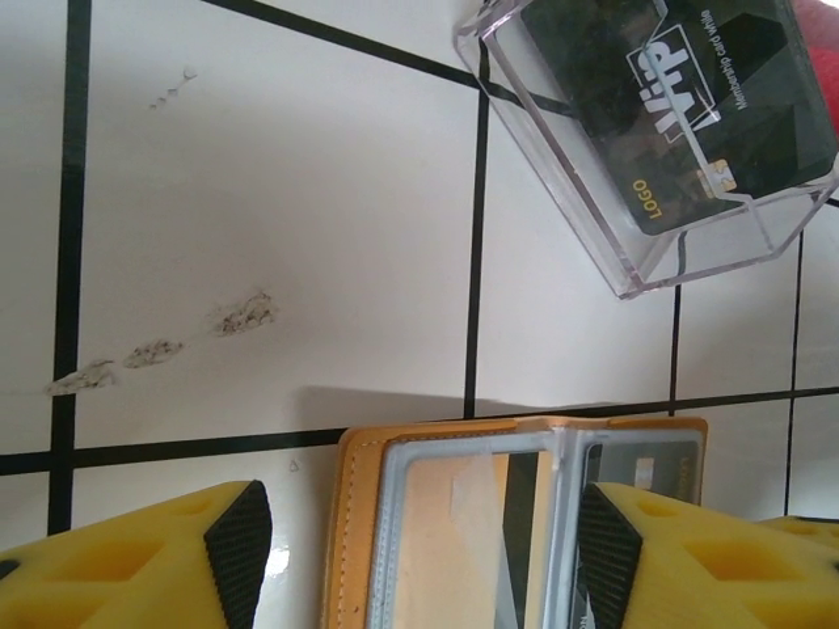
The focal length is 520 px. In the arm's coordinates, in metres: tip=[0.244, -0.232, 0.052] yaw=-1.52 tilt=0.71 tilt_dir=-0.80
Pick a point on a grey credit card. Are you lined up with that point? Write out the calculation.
Grey credit card: at (665, 468)
Spot straight below the gripper: (352, 463)
Error right in the image ≈ 0.121 m
Error up in the image ≈ -0.021 m
Image right, in the arm's axes = (cos(yaw), sin(yaw)) = (cos(-1.52), sin(-1.52)) = (0.051, -0.999)
Image up, in the arm's axes = (-sin(yaw), cos(yaw)) = (0.999, 0.051)
Move = error right * image right + error up * image up = 0.121 * (0.051, -0.999) + (-0.021) * (0.999, 0.051) = (-0.015, -0.122) m
New position = tip + move = (0.244, -0.232) + (-0.015, -0.122) = (0.229, -0.354) m
Length of the move = sqrt((-0.015)^2 + (-0.122)^2) = 0.123 m
Lined up (within 0.02 m)? 0.123 >= 0.02, so no
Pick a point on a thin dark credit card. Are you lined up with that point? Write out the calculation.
Thin dark credit card: at (732, 58)
Spot straight below the gripper: (352, 463)
Error right in the image ≈ 0.094 m
Error up in the image ≈ 0.102 m
Image right, in the arm's axes = (cos(yaw), sin(yaw)) = (cos(-1.52), sin(-1.52)) = (0.051, -0.999)
Image up, in the arm's axes = (-sin(yaw), cos(yaw)) = (0.999, 0.051)
Move = error right * image right + error up * image up = 0.094 * (0.051, -0.999) + 0.102 * (0.999, 0.051) = (0.107, -0.089) m
New position = tip + move = (0.244, -0.232) + (0.107, -0.089) = (0.351, -0.321) m
Length of the move = sqrt(0.107^2 + (-0.089)^2) = 0.139 m
Lined up (within 0.02 m)? 0.139 >= 0.02, so no
